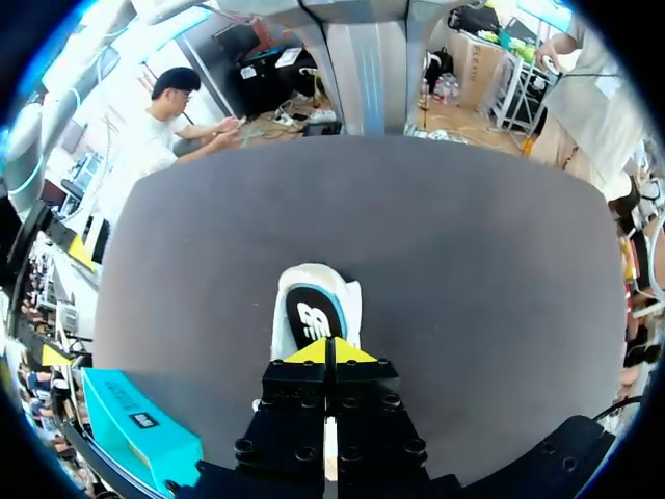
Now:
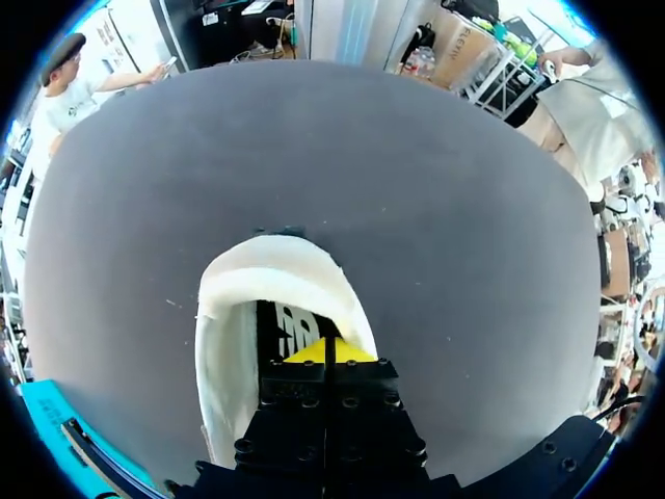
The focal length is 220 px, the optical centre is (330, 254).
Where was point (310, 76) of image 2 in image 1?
[337, 149]
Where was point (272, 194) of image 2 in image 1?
[318, 238]
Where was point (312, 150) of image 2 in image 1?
[341, 208]
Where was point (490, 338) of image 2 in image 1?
[474, 330]
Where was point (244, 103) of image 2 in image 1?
[296, 175]
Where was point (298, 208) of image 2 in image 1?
[334, 245]
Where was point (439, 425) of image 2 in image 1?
[431, 398]
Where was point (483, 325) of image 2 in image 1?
[465, 319]
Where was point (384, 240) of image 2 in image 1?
[386, 262]
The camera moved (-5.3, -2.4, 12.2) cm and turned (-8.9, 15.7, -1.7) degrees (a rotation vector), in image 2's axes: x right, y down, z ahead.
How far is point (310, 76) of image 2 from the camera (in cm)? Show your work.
Same point in image 1: (337, 149)
Lens distortion: too large to triangulate
Depth: about 22.1 cm
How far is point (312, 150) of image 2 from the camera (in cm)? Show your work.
Same point in image 1: (341, 208)
Lens distortion: too large to triangulate
Depth: about 19.7 cm
